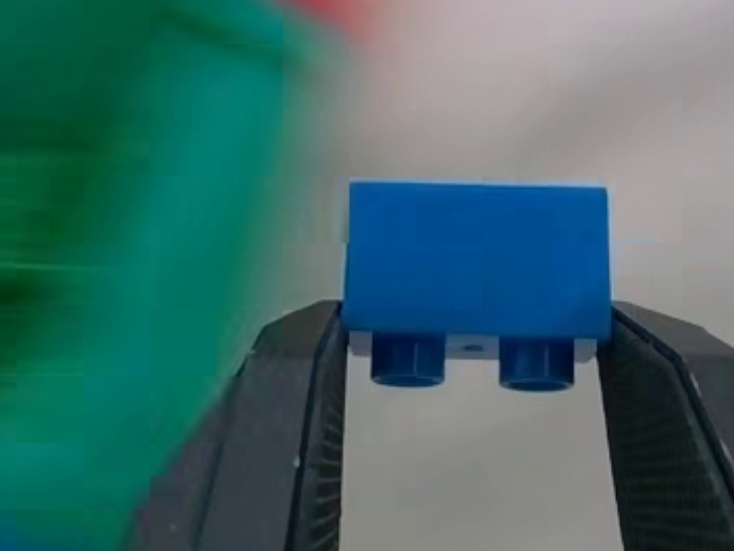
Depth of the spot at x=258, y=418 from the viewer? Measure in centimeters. 6.9 cm
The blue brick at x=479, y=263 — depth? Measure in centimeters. 9.3 cm
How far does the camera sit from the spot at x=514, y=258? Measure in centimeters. 9.3 cm
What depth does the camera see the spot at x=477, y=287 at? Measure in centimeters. 9.2 cm
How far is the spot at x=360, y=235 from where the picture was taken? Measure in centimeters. 9.6 cm
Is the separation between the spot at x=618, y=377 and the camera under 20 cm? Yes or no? yes
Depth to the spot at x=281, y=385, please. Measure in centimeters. 7.3 cm
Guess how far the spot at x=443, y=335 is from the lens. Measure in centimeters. 9.2 cm
